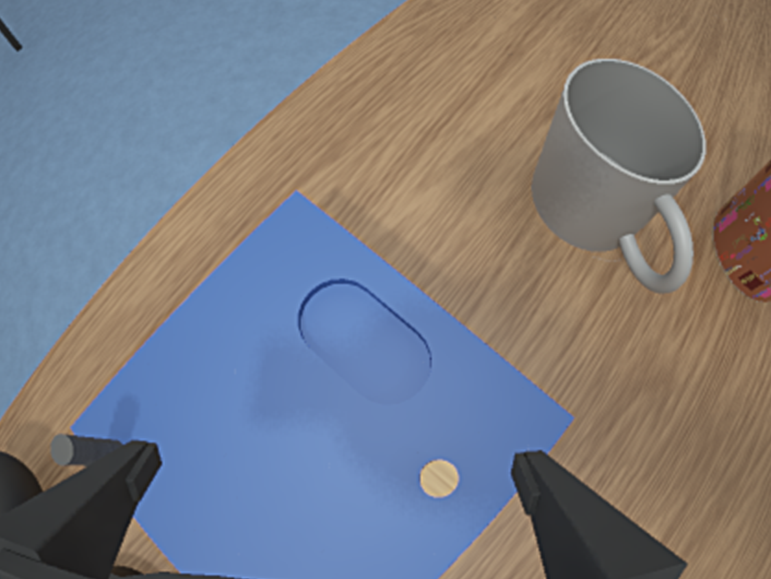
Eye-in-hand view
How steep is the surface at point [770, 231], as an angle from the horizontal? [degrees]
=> 90
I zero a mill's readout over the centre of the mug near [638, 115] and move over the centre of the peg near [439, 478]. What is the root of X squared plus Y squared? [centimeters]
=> 18.5
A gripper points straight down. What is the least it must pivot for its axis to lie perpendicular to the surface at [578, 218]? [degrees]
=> 88
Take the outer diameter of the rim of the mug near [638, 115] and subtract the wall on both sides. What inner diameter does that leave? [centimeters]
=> 7.5
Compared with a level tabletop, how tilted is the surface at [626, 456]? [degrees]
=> 0
